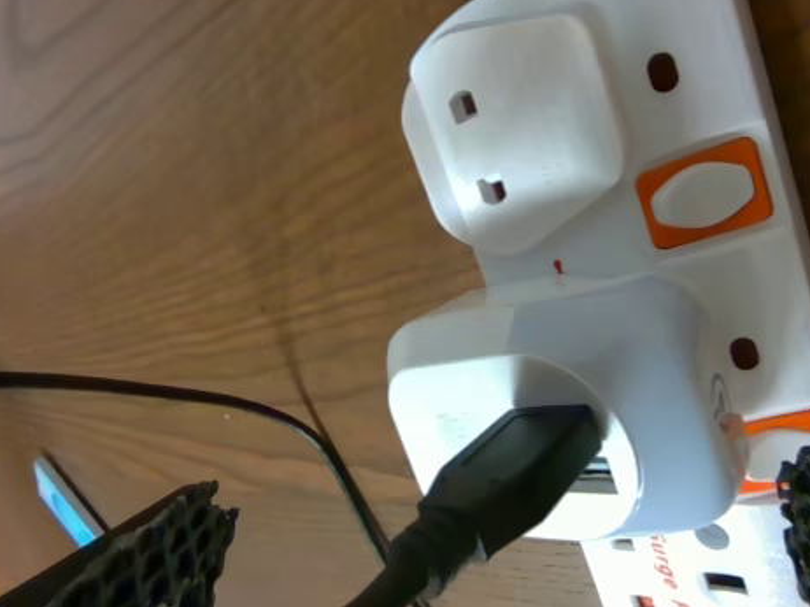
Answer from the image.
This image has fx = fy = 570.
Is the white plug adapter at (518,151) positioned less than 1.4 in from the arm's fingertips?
no
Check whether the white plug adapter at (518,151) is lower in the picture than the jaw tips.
no
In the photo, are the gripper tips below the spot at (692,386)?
yes
